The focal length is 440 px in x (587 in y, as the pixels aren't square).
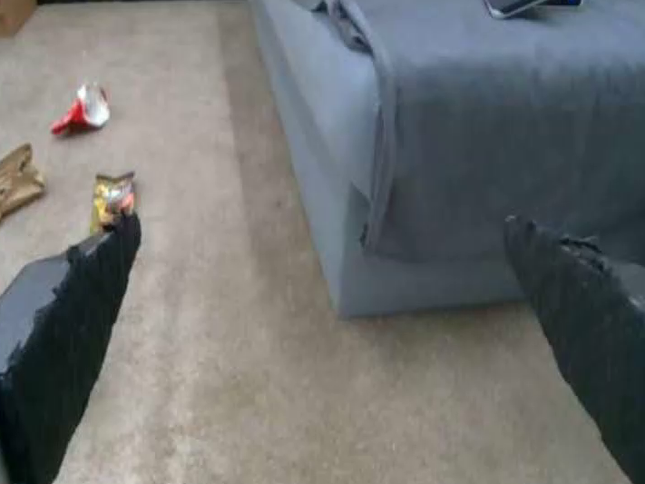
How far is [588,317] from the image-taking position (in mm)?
99

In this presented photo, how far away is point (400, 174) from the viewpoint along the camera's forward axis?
1.567 feet

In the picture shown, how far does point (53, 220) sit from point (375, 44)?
2.064 feet

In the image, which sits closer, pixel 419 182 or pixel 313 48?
pixel 419 182

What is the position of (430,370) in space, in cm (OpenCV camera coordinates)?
(14.8, 13.3, 63.0)

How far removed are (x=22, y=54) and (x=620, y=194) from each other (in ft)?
4.966

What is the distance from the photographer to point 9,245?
0.715 meters

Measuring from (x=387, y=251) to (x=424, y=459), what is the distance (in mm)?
192

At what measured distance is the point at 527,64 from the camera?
0.495 meters

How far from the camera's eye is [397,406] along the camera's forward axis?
1.925 feet

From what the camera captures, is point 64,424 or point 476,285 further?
point 476,285

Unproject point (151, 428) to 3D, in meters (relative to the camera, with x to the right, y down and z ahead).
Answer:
(-0.208, 0.170, 0.529)

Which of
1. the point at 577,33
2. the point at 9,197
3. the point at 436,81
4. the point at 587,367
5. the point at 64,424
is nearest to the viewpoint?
the point at 64,424

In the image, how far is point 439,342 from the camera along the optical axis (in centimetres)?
66.3

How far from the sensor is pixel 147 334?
62.1 centimetres

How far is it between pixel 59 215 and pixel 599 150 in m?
0.840

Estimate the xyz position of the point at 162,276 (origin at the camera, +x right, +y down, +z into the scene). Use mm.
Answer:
(-258, 42, 701)

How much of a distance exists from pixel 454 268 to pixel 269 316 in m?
0.271

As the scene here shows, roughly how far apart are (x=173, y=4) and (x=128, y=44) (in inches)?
15.98

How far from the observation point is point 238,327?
2.126 feet

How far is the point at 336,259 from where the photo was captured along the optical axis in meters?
0.645

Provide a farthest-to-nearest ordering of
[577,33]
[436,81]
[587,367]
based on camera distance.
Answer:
[577,33], [436,81], [587,367]

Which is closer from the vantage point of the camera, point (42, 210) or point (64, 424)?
point (64, 424)
